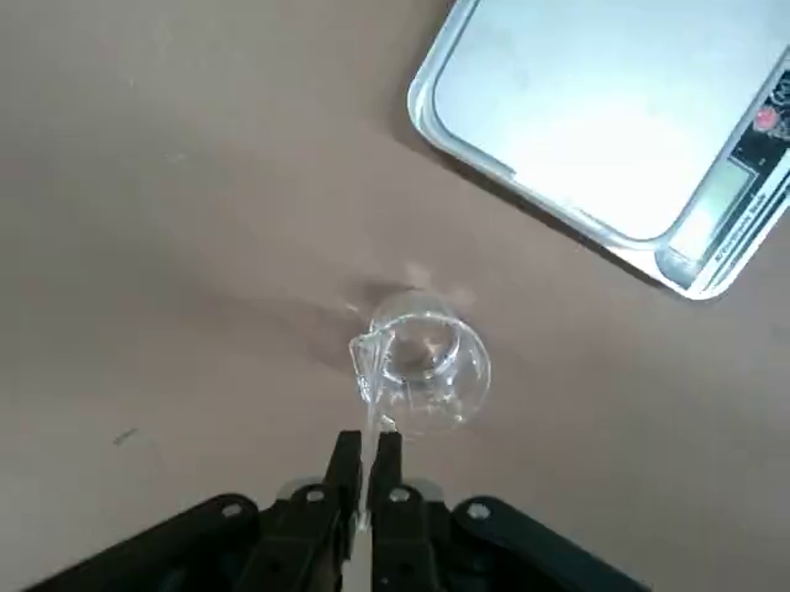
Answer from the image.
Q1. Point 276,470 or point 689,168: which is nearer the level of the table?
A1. Point 276,470 is lower.

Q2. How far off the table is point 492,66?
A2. Its height is 3.6 centimeters.

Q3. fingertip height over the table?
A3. The tips are 13.1 centimeters up.

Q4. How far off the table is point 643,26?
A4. Its height is 3.5 centimeters.

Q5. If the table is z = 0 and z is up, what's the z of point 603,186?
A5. It's 3.5 centimeters up.

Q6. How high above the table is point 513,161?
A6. It's 3.5 centimeters up.

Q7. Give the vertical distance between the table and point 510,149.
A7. It's 3.5 centimeters up.

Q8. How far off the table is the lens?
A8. The camera is at 27.4 centimeters.

